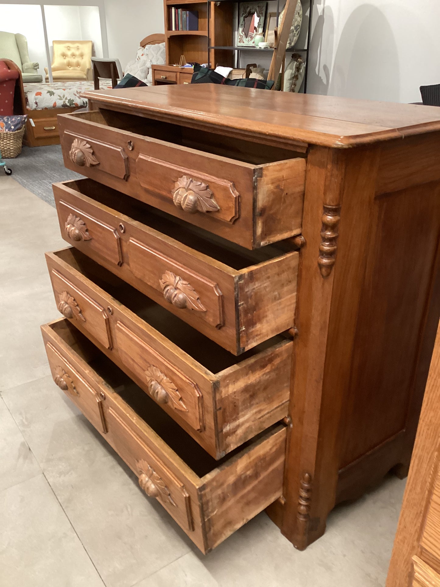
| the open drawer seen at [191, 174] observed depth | 2.13 meters. |
